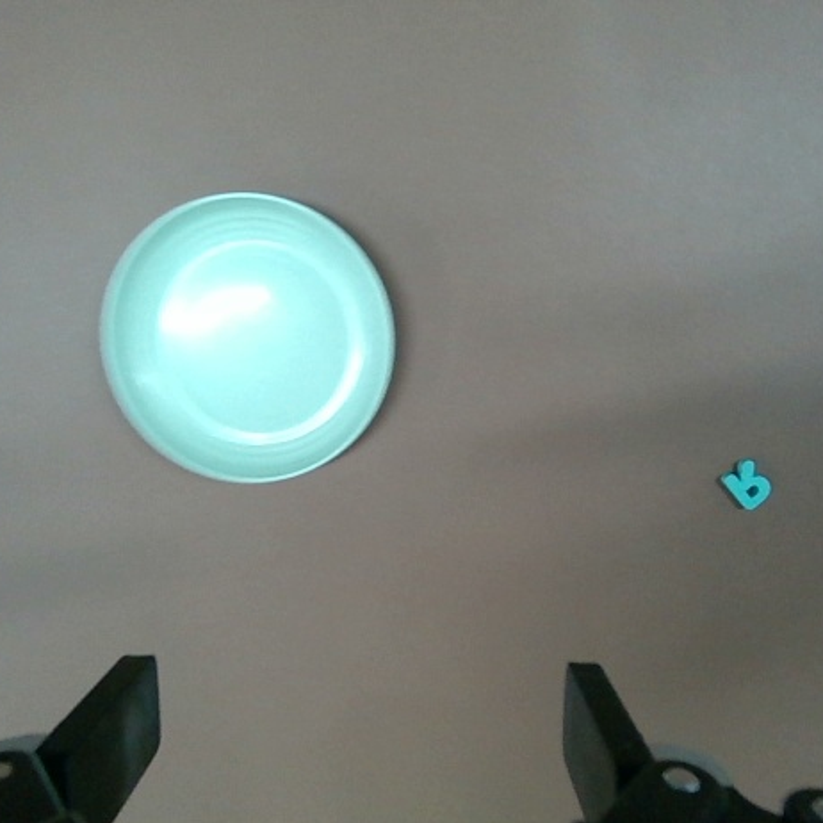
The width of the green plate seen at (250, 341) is 20.4 centimetres.
